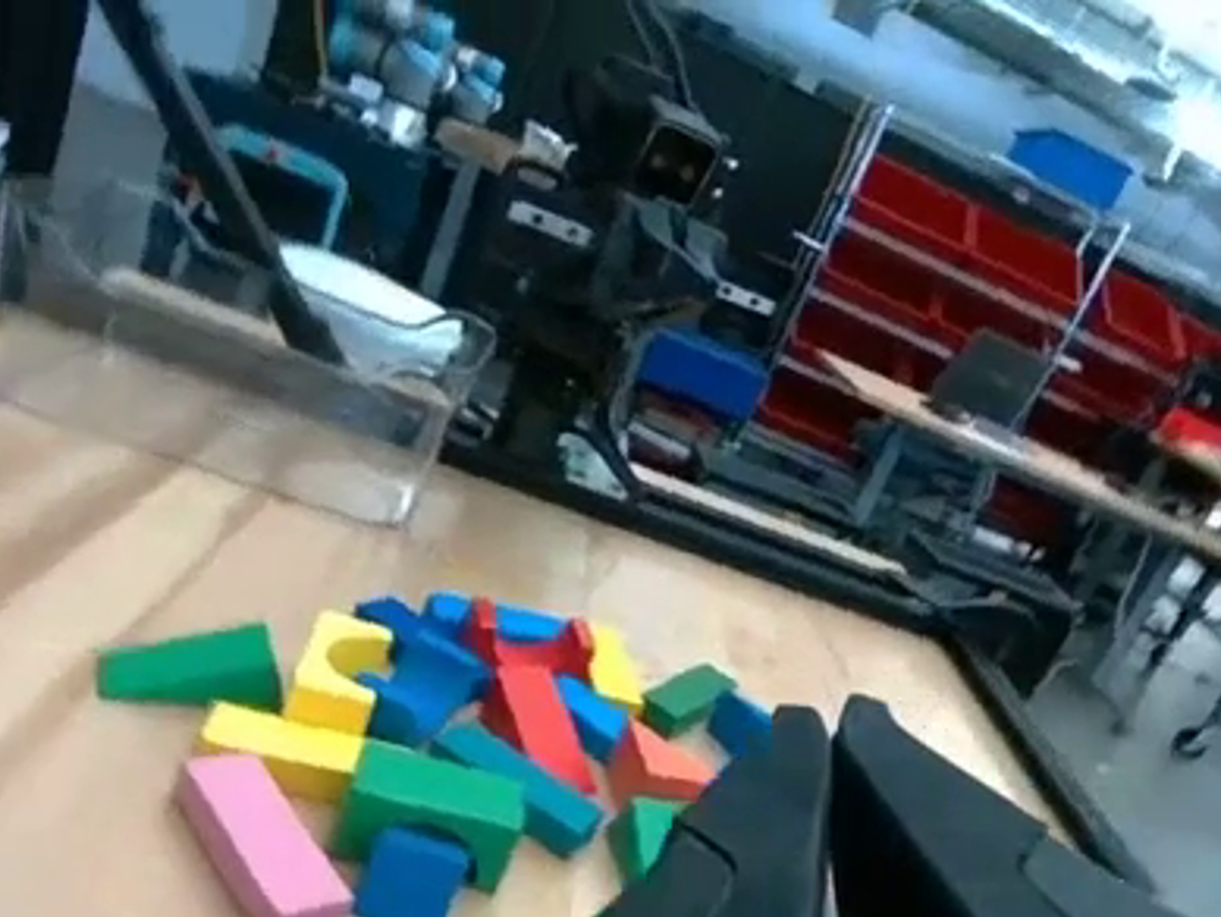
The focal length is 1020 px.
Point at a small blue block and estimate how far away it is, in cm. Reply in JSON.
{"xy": [419, 868], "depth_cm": 32.4}
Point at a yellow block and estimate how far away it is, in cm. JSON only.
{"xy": [349, 645], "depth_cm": 41.4}
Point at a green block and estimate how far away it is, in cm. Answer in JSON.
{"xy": [202, 670], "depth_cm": 37.9}
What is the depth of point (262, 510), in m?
0.543
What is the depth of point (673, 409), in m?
3.373
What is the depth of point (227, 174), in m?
0.659
